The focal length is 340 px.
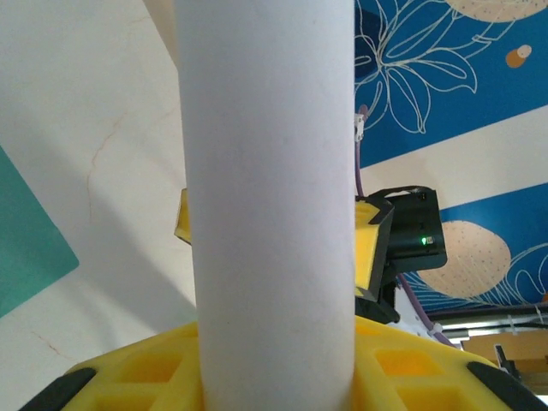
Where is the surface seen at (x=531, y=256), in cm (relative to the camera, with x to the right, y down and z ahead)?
(47.6, 9.5, 61.7)

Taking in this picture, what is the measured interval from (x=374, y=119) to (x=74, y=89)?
0.482 meters

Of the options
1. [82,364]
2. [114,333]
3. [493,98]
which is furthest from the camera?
[493,98]

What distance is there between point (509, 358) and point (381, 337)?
2.500 feet

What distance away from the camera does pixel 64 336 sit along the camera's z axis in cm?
36.0

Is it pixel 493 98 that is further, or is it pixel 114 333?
pixel 493 98

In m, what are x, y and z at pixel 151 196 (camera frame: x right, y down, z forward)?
(-0.188, -0.013, 0.516)

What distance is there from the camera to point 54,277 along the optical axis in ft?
1.206

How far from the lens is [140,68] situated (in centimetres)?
57.2

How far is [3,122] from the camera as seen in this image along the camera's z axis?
1.208ft

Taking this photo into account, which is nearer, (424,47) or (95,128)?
(95,128)

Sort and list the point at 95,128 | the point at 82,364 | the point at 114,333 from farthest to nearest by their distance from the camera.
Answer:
the point at 95,128
the point at 114,333
the point at 82,364

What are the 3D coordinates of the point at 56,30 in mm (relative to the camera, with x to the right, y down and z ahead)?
(-297, -239, 456)

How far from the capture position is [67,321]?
0.366 m

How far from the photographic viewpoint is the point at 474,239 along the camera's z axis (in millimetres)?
637

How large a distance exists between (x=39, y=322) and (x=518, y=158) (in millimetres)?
719

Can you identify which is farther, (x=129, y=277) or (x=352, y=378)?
(x=129, y=277)

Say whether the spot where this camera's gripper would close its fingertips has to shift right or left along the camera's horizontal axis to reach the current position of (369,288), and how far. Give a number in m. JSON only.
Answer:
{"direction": "right", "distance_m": 0.051}

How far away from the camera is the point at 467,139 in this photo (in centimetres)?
57.6

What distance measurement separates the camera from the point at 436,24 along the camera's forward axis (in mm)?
529

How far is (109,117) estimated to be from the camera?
19.22 inches

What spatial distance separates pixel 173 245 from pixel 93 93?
0.248 meters

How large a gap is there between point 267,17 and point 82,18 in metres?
0.587

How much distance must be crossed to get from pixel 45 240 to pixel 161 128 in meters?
0.272

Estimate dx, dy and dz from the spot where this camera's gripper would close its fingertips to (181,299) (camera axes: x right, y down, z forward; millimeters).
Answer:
(-141, 108, 415)

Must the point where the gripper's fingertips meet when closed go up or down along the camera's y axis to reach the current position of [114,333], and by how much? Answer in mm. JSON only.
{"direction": "down", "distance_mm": 121}

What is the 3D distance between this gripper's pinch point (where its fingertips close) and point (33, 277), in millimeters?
365
